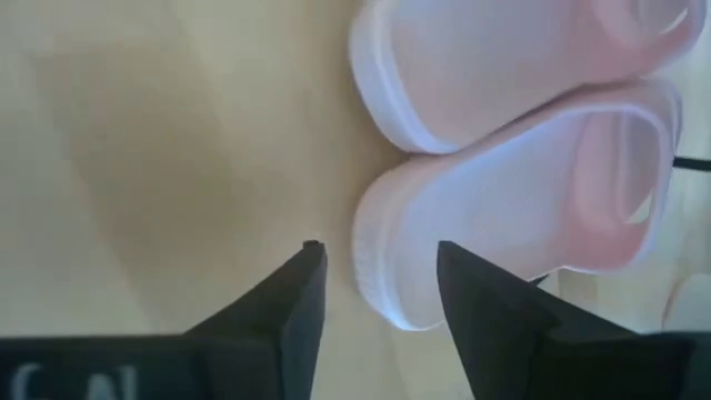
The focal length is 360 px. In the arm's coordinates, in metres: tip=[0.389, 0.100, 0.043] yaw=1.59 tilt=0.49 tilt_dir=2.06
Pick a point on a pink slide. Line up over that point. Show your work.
Pink slide: at (544, 198)
Spot straight below the gripper: (321, 222)
Offset right in the image ≈ 0.139 m
Offset up in the image ≈ 0.003 m
Image right, in the arm's axes = (cos(yaw), sin(yaw)) = (cos(1.59), sin(1.59)) = (-0.019, 1.000)
Image up, in the arm's axes = (-sin(yaw), cos(yaw)) = (-1.000, -0.019)
Move = offset right · image right + offset up · image up = 0.139 · (-0.019, 1.000) + 0.003 · (-1.000, -0.019) = (-0.006, 0.139) m
Goal = tip + move = (0.389, 0.100) + (-0.006, 0.139) = (0.383, 0.239) m
Length of the move = √((-0.006)² + 0.139²) = 0.139 m
Already lined up (within 0.02 m)? 0.139 ≥ 0.02, so no
